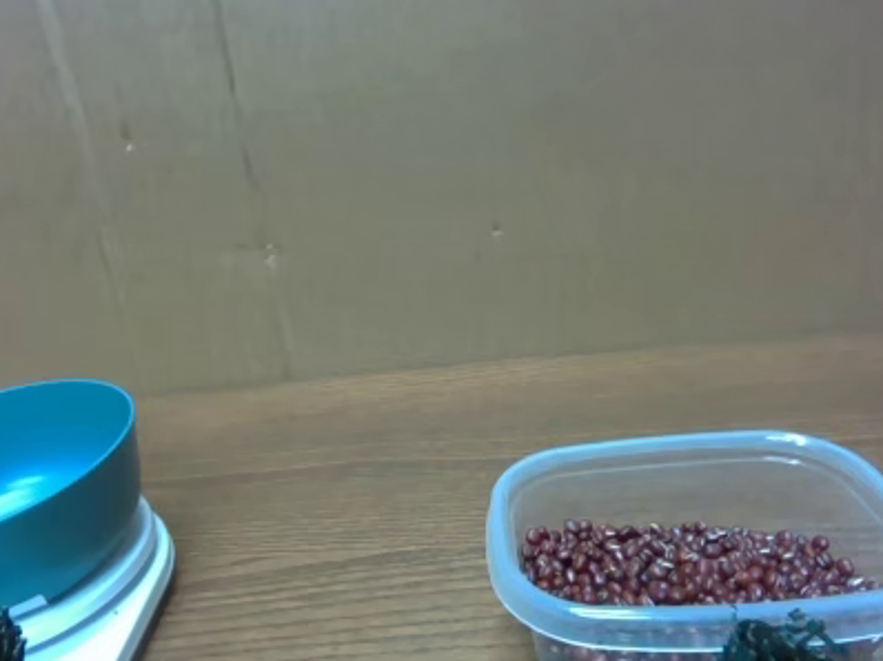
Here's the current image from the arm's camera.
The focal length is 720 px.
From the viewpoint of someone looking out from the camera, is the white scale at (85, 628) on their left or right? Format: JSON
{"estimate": "left"}
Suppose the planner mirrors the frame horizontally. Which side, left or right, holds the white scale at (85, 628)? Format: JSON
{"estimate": "right"}
